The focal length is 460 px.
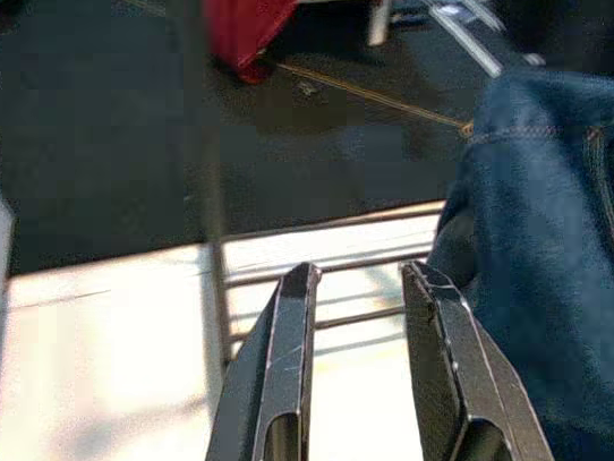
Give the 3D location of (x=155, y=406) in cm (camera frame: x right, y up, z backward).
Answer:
(-26.2, -30.5, -82.8)

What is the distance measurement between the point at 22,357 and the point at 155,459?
323 mm

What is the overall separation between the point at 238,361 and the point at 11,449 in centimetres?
90.8

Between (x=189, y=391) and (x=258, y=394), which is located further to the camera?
(x=189, y=391)

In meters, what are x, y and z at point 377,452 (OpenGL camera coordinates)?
(0.119, -0.371, -0.777)

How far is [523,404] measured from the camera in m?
0.07

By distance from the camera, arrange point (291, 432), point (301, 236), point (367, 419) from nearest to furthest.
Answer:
point (291, 432) < point (367, 419) < point (301, 236)

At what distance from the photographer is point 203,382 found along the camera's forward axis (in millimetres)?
854

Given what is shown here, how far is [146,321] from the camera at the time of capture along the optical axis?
92.4 centimetres

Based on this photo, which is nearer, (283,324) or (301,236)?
(283,324)

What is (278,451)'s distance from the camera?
70mm

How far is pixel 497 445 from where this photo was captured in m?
0.06

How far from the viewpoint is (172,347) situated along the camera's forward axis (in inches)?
35.18

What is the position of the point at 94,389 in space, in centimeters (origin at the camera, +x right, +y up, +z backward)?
(-37.4, -28.0, -84.4)

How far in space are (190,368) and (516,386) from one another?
86.7cm

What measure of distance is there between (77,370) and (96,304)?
5.27 inches

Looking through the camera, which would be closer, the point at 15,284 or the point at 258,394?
the point at 258,394

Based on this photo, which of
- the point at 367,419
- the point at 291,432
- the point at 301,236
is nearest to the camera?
the point at 291,432

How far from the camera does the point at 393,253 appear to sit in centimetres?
105.9

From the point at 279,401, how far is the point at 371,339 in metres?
0.86

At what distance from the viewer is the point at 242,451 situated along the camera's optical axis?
63mm

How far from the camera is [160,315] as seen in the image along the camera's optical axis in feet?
3.06
